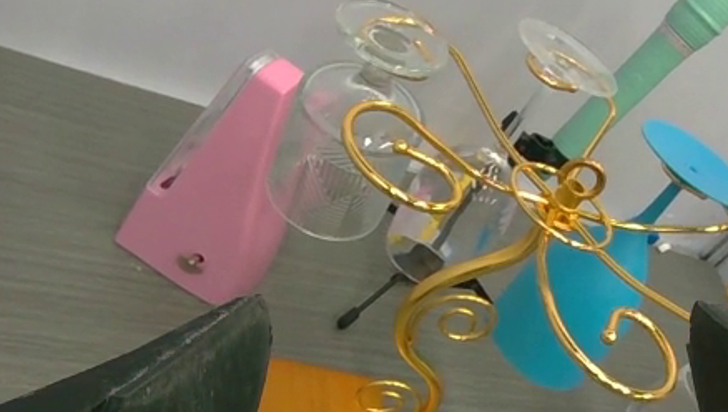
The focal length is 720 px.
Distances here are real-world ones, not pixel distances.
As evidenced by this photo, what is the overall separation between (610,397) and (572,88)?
46.5 cm

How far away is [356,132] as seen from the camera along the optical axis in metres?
0.279

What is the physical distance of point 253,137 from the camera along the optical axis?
532 millimetres

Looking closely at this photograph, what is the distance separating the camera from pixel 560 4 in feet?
2.476

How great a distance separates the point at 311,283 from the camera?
673mm

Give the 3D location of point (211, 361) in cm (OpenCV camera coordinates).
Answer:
(-2.5, 2.6, 12.5)

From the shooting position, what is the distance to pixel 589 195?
1.044ft

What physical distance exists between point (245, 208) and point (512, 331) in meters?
0.222

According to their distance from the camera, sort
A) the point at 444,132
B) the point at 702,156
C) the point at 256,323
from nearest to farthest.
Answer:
1. the point at 256,323
2. the point at 702,156
3. the point at 444,132

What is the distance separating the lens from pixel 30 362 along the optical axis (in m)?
0.518

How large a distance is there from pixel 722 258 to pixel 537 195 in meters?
0.891

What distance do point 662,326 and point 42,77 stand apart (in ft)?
2.419

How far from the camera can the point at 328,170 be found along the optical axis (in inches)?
14.27

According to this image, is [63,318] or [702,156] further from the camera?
[63,318]

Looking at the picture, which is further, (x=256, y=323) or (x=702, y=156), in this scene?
(x=702, y=156)

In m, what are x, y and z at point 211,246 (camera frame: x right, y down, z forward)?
(-0.114, 0.032, 0.582)

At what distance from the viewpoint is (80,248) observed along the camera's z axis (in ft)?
1.959

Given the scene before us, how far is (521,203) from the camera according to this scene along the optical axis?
0.317 metres

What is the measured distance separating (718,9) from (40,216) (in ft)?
1.813

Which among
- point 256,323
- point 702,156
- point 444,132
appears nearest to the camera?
point 256,323

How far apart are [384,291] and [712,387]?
0.548 metres

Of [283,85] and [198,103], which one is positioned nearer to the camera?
[283,85]

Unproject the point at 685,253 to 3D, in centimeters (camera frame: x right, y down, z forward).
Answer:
(50.3, 7.4, 106.0)
